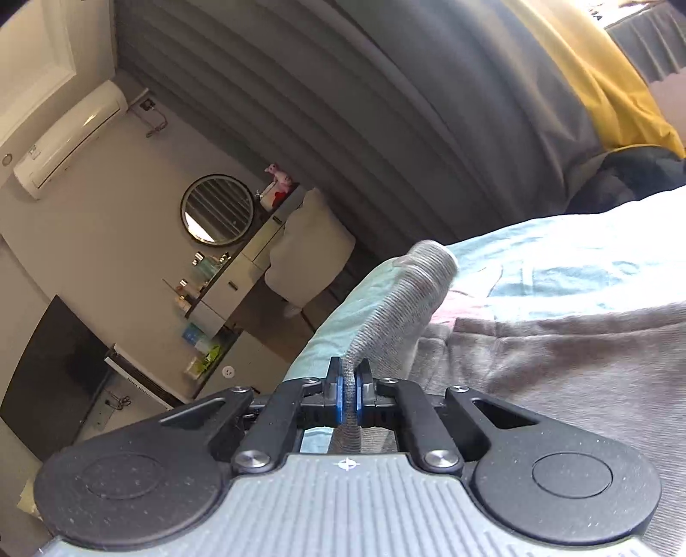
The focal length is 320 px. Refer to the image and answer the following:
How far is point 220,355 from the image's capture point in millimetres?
1397

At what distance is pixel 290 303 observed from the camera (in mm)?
1414

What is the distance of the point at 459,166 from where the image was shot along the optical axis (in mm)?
964

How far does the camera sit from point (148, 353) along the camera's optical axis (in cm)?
151.3

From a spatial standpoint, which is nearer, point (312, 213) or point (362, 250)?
point (312, 213)

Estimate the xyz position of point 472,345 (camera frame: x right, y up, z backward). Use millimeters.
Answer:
(98, -43, -232)

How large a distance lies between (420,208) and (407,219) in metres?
0.12

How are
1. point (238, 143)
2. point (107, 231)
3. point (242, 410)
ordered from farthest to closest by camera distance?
point (238, 143), point (107, 231), point (242, 410)

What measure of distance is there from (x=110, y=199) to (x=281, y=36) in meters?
1.41

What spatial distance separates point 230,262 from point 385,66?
1.07m

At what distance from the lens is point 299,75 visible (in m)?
1.06

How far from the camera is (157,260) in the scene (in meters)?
1.61

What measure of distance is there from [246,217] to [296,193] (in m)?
0.40

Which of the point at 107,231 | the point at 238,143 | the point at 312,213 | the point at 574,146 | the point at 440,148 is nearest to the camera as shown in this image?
the point at 574,146

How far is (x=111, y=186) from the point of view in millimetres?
1536

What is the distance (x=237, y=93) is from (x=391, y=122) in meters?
0.89

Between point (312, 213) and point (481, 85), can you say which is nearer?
point (481, 85)

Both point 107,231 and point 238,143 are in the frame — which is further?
point 238,143

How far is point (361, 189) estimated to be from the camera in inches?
55.61

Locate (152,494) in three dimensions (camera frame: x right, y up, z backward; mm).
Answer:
(-34, -36, -40)

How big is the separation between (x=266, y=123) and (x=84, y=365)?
1.67 meters

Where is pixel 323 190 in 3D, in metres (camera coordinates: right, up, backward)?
(-0.115, 0.516, -1.595)

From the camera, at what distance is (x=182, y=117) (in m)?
1.77
